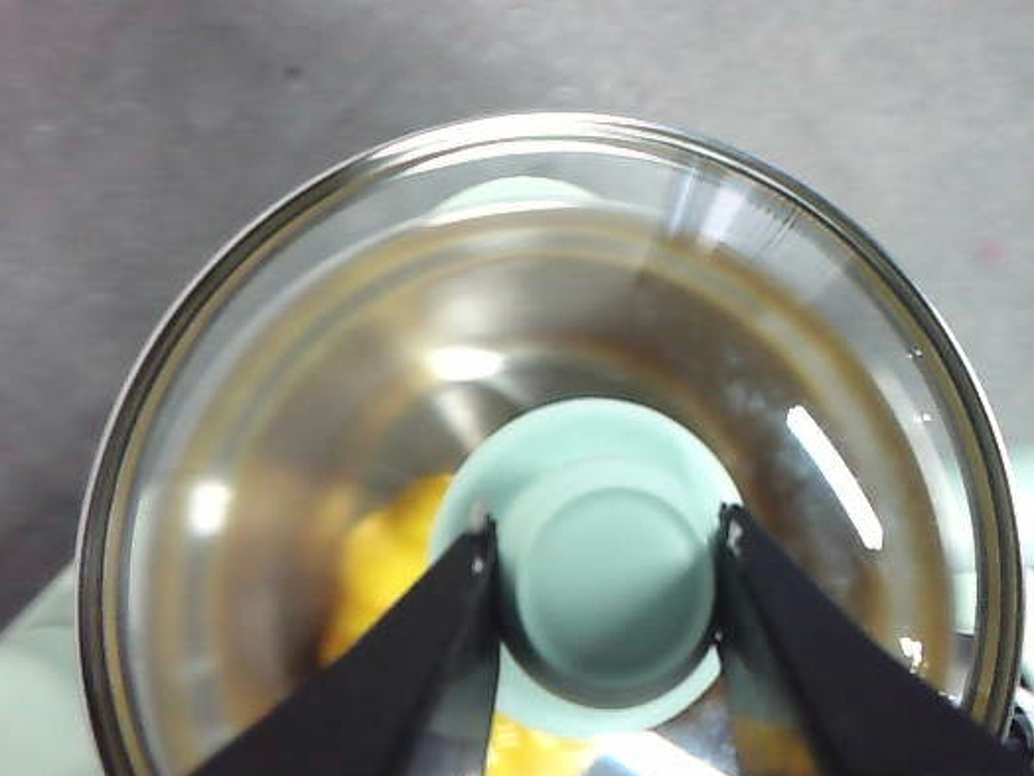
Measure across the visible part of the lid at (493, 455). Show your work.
Physical size ≈ 15.2 cm
Edges: (99, 455), (1001, 455)
Apparent size = 1001 - 99 = 902 px
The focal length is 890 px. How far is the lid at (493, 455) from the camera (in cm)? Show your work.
Depth = focal length * physical size / apparent size = 890 * 15.2 / 902 = 15.0 cm
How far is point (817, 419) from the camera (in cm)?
16.6
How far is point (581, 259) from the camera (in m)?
0.169
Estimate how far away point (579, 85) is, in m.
0.344
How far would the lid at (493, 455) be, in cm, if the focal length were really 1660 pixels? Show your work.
Depth = focal length * physical size / apparent size = 1660 * 15.2 / 902 = 28.0 cm
